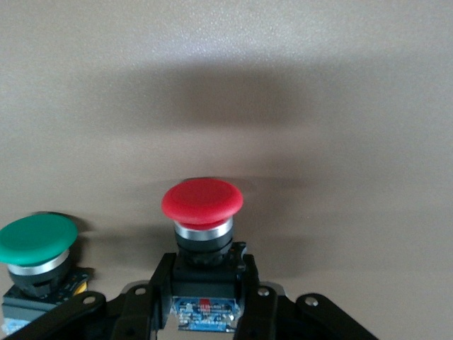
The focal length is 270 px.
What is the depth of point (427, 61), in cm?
12.1
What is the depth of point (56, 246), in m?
0.14
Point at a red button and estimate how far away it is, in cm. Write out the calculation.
Pixel: (200, 203)
Edges: (161, 204), (241, 204)
Apparent size = 241 - 161 = 80 px
Actual size ≈ 3.7 cm
Distance from the camera = focal length · actual size / apparent size = 270 · 3.7 / 80 = 12.5 cm
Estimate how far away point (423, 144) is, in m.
0.13
